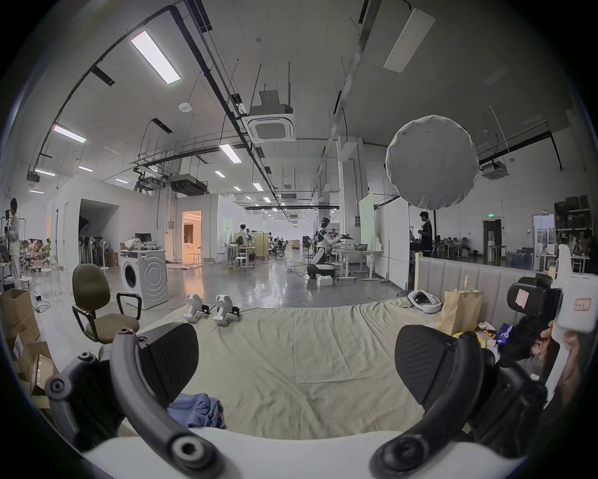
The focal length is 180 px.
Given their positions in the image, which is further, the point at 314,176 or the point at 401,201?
the point at 314,176

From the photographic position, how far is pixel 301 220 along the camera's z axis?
23.893 ft

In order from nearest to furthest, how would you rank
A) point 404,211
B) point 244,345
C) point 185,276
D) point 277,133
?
point 244,345, point 404,211, point 277,133, point 185,276

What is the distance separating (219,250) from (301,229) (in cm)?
347.0

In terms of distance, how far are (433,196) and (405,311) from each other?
3.205 feet

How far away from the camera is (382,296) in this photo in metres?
2.75

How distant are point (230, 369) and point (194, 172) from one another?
788.2 centimetres

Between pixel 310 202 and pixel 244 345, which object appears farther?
pixel 310 202

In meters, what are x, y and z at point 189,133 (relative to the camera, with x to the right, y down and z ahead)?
(-4.069, -3.968, 4.954)

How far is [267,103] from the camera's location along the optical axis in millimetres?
4203

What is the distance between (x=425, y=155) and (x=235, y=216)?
7.25 metres

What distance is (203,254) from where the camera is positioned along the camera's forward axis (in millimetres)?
6539

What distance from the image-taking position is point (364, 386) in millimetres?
446

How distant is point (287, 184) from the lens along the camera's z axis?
24.739ft

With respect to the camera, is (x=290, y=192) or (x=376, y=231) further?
(x=290, y=192)

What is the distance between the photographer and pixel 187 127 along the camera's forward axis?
4610 mm

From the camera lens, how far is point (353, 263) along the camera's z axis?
19.278 ft

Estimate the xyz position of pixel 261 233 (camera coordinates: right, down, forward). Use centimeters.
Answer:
(-149.8, -29.4, 694.2)

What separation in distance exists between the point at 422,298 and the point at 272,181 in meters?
7.48

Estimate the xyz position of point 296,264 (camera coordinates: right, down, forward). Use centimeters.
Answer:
(-7.5, 84.5, 609.4)

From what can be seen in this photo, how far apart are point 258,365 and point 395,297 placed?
273.6 centimetres

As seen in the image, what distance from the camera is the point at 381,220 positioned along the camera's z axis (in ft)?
13.24

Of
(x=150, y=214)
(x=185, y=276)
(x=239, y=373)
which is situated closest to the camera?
(x=239, y=373)
